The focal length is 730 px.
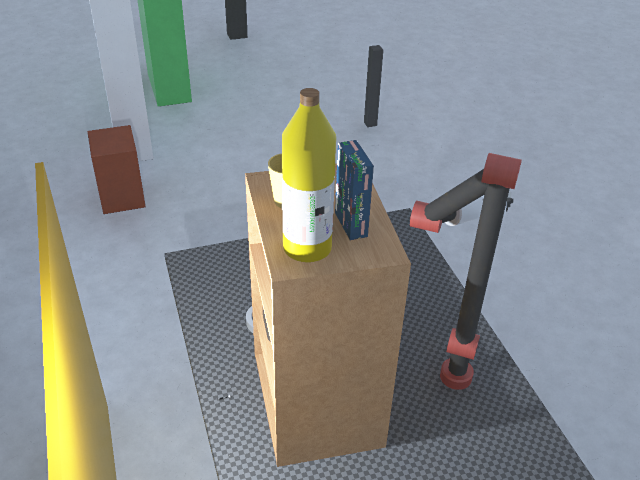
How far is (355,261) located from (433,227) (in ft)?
1.23

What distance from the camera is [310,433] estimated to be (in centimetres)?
155.2

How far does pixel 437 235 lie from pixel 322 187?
2.11 metres

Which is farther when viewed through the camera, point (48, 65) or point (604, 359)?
point (48, 65)

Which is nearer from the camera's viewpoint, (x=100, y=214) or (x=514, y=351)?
(x=514, y=351)

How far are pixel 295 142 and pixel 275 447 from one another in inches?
31.13

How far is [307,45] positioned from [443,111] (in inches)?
44.07

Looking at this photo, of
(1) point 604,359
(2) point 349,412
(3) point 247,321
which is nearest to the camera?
(2) point 349,412

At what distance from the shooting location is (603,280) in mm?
3034

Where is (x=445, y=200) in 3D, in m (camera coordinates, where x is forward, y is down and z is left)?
(1.548, -0.084, -0.266)

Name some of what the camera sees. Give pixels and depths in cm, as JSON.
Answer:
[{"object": "box", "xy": [353, 189], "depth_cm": 126.3}]

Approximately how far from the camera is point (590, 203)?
3446mm

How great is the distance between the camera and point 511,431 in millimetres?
1691

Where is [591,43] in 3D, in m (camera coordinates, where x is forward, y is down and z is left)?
(4.810, -1.296, -1.791)

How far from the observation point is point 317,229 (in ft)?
4.09

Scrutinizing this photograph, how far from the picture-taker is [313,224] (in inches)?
48.65

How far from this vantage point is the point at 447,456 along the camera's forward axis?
1.64 m

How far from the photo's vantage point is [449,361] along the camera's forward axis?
1.80 meters
